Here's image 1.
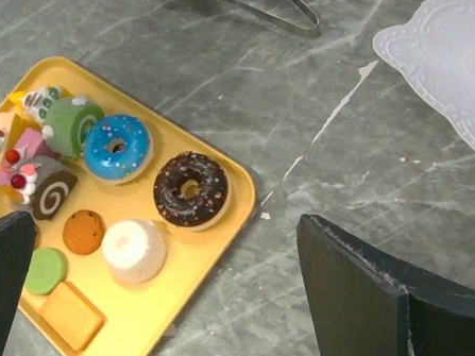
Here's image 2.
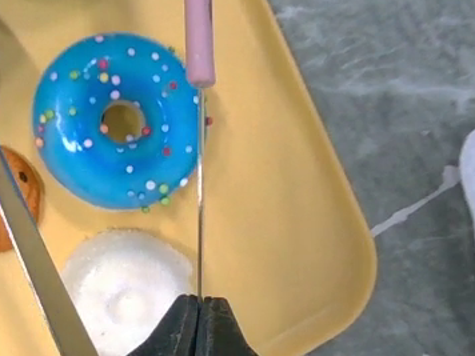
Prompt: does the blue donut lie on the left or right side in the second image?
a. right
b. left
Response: b.

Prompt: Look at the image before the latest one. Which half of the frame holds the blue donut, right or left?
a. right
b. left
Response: b.

